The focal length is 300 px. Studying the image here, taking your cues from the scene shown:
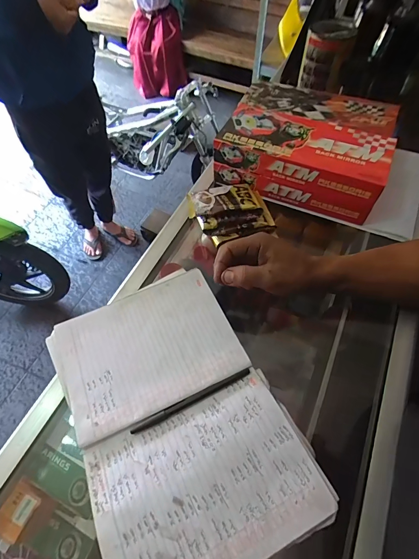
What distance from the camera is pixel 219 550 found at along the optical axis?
0.273m

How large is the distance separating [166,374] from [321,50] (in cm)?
60.5

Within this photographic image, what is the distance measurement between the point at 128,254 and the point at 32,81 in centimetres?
89.4

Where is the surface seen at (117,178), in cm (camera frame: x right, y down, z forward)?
(-59.8, -65.6, 197.8)

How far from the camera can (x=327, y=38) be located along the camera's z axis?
53.1cm

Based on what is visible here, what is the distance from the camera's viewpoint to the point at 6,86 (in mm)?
926

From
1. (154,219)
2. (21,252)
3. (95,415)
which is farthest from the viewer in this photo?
(154,219)

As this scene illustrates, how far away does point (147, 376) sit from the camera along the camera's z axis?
0.367m

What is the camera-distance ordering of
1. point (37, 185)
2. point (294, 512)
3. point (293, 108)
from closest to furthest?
point (294, 512), point (293, 108), point (37, 185)

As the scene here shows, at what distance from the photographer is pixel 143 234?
1.724m

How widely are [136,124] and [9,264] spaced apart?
87.8 cm

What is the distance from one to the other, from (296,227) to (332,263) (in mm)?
222

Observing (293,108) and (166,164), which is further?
(166,164)

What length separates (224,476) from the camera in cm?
30.1

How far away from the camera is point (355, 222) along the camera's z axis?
48.0cm

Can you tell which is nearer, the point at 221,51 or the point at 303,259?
the point at 303,259

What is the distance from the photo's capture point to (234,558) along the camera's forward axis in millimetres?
269

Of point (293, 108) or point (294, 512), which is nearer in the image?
point (294, 512)

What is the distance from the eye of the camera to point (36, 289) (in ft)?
4.771

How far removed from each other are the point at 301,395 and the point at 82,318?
58.7 centimetres

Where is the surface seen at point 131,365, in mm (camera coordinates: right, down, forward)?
(-97, 106, 377)

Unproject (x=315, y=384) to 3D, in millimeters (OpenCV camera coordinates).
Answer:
(266, 262, 760)

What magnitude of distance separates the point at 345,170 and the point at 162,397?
15.49 inches
